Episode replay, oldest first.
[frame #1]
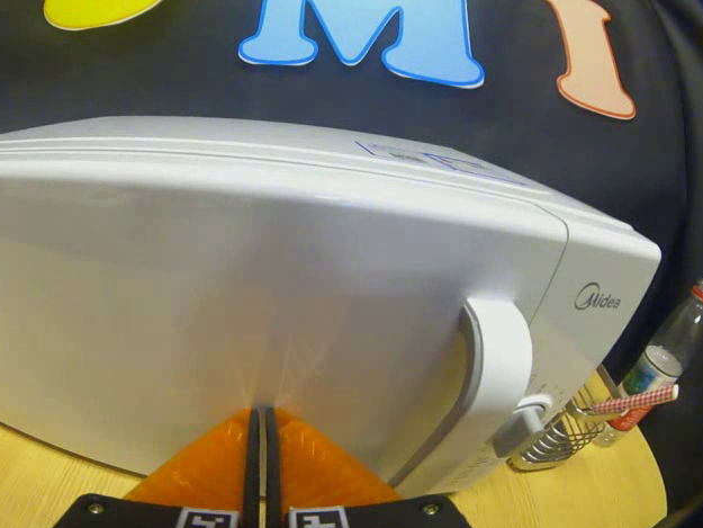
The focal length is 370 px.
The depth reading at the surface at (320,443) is 11.3 centimeters.
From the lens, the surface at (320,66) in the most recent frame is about 44.6 centimeters away.
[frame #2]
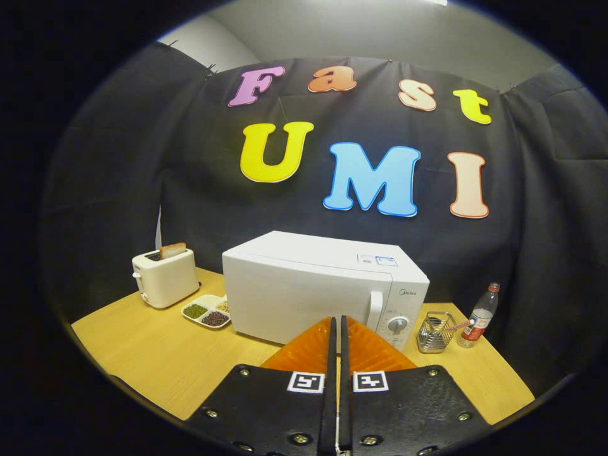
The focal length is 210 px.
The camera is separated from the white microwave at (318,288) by 34.9 centimeters.
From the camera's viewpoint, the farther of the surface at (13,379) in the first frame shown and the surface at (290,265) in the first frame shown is the surface at (13,379) in the first frame shown.
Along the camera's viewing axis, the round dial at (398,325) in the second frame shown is 31.9 centimeters out.
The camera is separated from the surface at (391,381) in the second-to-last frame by 12.8 centimeters.
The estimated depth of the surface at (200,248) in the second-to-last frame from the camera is 9.7 centimeters.
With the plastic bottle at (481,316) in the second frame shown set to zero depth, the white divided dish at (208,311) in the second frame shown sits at 19.2 centimeters.
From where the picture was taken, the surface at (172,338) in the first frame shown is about 11.3 centimeters away.
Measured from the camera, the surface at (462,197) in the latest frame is 59.1 centimeters away.
